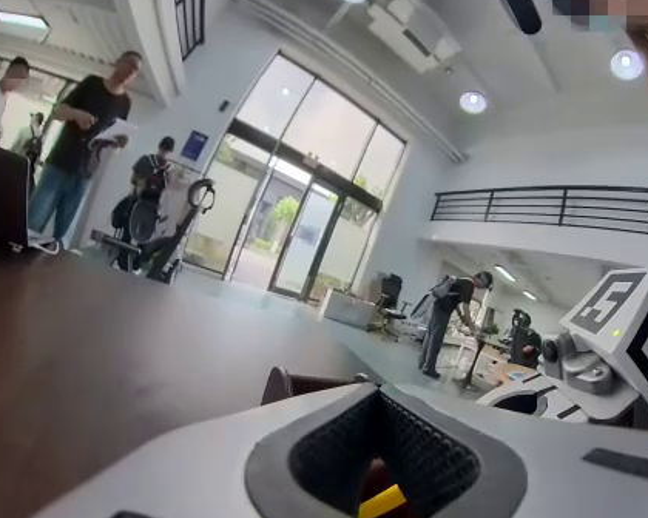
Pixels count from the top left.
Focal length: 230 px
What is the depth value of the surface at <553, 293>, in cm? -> Approximately 444.7 centimeters.
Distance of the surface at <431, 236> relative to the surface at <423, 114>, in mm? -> Roughly 2838 millimeters in a straight line.
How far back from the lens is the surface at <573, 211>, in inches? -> 93.8 inches from the camera.
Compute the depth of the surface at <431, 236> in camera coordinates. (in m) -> 5.027 meters or so.
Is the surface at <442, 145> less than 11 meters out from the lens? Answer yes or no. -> yes
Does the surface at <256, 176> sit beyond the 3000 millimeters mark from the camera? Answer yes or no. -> yes
